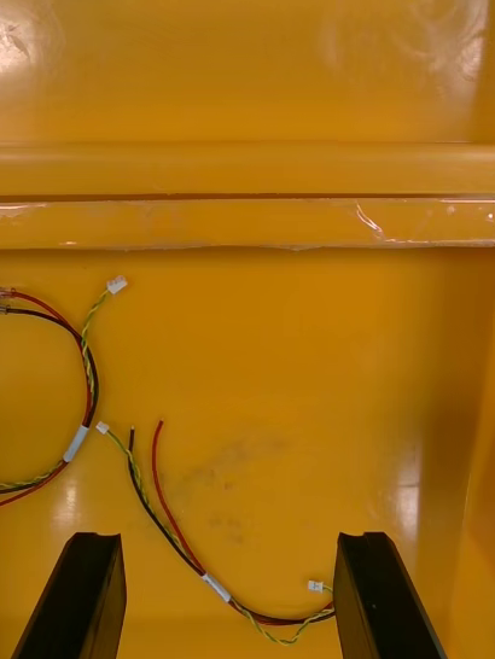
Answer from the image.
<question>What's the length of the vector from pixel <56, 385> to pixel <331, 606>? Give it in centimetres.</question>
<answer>I get 20 cm.</answer>
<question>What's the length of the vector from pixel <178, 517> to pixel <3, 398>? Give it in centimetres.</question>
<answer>I get 11 cm.</answer>
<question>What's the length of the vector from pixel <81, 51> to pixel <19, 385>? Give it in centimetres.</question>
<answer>I get 16 cm.</answer>
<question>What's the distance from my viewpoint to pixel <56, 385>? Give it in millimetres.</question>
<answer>238 mm from the camera.</answer>
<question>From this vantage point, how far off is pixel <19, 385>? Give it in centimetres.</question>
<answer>Somewhere near 24 cm.</answer>
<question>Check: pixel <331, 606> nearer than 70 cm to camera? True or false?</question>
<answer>True.</answer>
